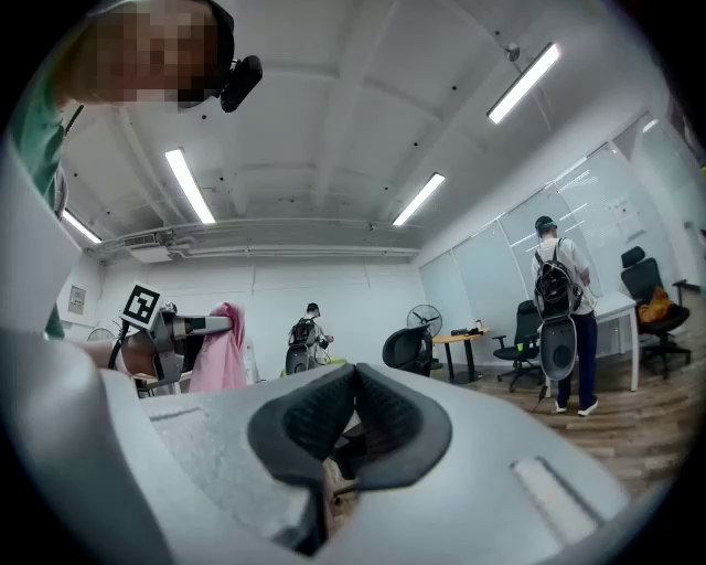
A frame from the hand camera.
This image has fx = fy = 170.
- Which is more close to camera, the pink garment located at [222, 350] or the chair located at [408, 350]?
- the pink garment
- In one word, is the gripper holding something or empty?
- Empty
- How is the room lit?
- Bright ceiling tube lights
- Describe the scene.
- A fisheye view past a dark gripper shows a white-walled room with a wood-look floor, office chairs, tables and fans. Two people wearing backpacks stand further back, and another person with a blurred face leans in close at the upper left. A pink cloth hangs near a device with a black-and-white square marker.
